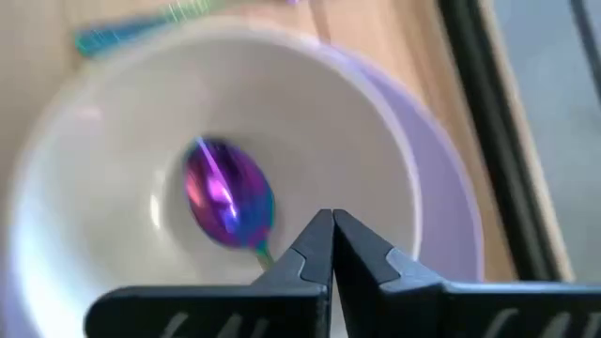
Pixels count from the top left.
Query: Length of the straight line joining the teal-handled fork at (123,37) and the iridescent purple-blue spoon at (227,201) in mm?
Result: I get 124mm.
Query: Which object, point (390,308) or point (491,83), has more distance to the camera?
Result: Point (491,83) is further away.
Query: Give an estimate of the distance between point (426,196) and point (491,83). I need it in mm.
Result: About 95mm.
